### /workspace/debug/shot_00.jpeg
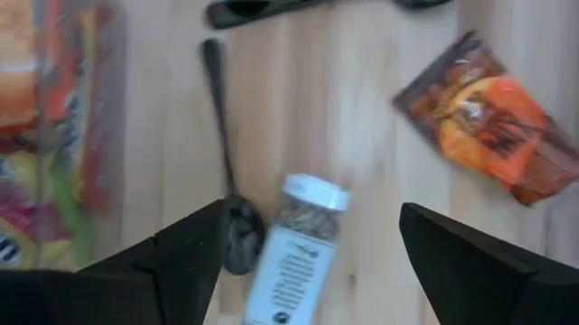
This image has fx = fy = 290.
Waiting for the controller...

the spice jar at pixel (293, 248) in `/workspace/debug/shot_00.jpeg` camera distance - 18 centimetres
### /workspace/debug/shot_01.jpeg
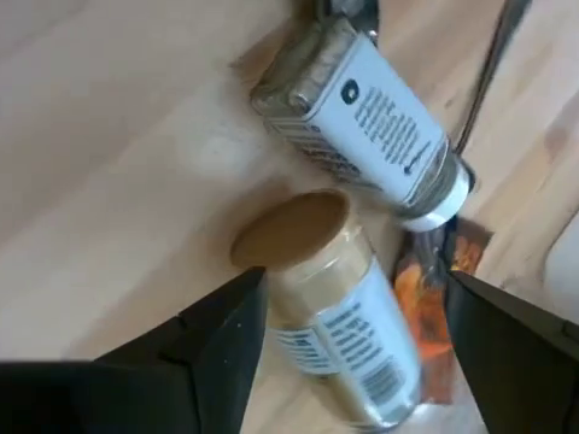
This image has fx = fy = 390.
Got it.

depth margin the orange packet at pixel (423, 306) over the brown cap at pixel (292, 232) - 8 centimetres
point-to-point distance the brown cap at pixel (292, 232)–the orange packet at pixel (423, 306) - 12 centimetres
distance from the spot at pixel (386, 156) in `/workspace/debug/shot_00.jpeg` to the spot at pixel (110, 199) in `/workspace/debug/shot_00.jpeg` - 21 centimetres
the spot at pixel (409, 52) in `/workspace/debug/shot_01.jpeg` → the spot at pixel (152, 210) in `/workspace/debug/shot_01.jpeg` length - 16 centimetres
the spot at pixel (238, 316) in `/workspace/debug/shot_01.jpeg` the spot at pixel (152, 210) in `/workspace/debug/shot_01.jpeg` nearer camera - the spot at pixel (238, 316) in `/workspace/debug/shot_01.jpeg`
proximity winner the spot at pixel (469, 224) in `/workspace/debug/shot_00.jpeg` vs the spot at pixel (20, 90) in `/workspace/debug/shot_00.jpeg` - the spot at pixel (20, 90) in `/workspace/debug/shot_00.jpeg`
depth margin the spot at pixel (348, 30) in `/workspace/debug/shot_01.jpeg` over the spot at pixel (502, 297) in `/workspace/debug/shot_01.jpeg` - 7 centimetres
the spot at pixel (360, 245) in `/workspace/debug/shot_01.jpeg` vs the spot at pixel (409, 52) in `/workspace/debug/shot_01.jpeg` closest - the spot at pixel (360, 245) in `/workspace/debug/shot_01.jpeg`
